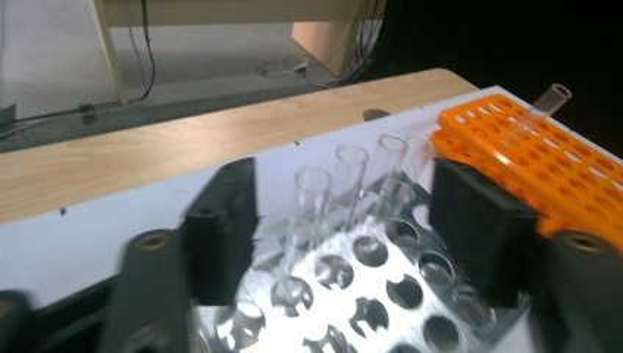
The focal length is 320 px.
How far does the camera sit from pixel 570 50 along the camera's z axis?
91.8cm

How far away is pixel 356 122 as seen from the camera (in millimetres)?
410

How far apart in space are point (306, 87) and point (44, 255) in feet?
5.47

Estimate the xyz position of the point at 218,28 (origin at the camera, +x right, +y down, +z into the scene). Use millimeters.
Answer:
(-627, -995, 2137)

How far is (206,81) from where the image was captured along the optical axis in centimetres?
165.3

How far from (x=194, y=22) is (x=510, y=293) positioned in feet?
4.93

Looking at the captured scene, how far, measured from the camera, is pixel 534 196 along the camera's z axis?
0.900ft

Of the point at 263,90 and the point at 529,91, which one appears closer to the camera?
the point at 529,91

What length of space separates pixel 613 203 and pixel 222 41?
6.919 feet

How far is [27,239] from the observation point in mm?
206

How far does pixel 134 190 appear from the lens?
0.25m

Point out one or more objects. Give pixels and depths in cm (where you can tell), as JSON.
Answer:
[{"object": "orange rack", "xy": [529, 155], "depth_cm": 30.4}, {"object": "metal tube rack", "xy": [382, 293]}]

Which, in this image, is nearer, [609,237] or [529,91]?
[609,237]

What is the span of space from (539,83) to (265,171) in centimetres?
108.9

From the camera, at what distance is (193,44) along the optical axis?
6.293ft

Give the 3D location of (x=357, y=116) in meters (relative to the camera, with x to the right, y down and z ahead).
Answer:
(0.061, -0.078, 0.419)

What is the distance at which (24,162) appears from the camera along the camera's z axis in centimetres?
27.2

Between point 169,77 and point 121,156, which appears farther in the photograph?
point 169,77
